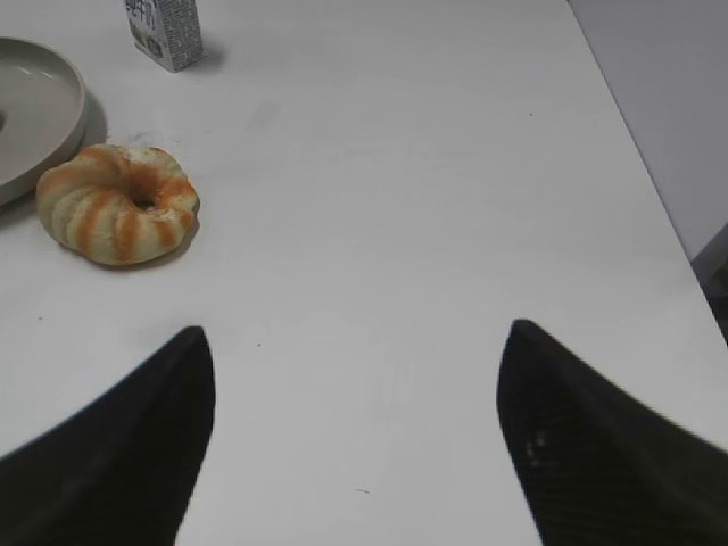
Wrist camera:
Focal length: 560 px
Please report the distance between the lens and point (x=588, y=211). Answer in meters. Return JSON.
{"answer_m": 0.45}

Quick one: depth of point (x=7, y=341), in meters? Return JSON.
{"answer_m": 0.39}

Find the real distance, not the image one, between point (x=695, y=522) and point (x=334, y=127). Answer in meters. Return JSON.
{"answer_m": 0.49}

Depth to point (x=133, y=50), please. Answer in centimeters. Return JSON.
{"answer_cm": 59}

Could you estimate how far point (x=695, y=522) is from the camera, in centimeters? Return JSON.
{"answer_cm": 6}

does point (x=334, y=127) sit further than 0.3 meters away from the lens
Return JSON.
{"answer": true}

